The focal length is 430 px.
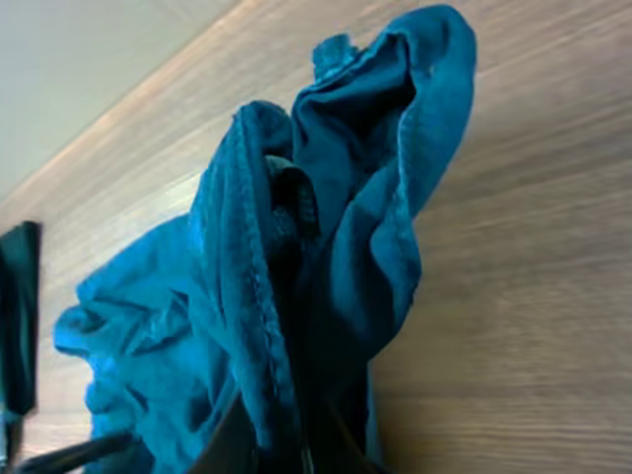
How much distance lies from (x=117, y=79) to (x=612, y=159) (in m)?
0.438

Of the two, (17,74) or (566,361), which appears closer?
(566,361)

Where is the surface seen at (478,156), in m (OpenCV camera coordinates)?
(0.087, -0.043, 0.235)

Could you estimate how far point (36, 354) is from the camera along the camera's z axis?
1.666 ft

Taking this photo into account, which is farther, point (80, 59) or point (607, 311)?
point (80, 59)

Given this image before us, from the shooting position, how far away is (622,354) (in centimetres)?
18.9

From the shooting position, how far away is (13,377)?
49.3cm

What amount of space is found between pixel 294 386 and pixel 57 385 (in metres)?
0.506

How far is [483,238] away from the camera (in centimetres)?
22.7

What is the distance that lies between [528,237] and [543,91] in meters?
0.074

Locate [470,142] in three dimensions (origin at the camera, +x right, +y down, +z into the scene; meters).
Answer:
(0.084, -0.051, 0.238)

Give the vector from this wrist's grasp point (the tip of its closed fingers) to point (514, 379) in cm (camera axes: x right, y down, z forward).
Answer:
(10.1, 3.4, 11.6)

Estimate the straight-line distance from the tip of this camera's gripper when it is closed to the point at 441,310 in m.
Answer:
0.158

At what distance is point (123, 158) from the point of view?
44.8cm

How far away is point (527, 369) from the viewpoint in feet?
0.683

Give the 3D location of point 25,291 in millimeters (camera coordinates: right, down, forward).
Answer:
(-374, 71, 523)

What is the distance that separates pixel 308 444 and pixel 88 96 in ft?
1.644

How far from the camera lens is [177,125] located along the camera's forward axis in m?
0.397

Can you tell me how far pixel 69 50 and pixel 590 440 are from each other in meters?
0.480

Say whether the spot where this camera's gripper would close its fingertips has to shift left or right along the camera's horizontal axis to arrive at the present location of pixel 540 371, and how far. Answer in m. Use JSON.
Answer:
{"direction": "right", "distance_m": 0.111}

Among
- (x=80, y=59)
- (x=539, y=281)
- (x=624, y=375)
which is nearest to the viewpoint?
(x=624, y=375)

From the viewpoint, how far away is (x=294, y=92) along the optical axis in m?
0.317

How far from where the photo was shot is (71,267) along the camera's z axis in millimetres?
484

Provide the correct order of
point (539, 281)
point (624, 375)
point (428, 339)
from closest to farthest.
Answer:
point (624, 375) → point (539, 281) → point (428, 339)

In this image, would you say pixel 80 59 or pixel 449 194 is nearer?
pixel 449 194

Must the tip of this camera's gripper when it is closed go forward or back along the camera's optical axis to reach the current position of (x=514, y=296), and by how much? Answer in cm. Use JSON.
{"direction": "forward", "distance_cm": 12.1}

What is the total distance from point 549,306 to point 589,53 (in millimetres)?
122
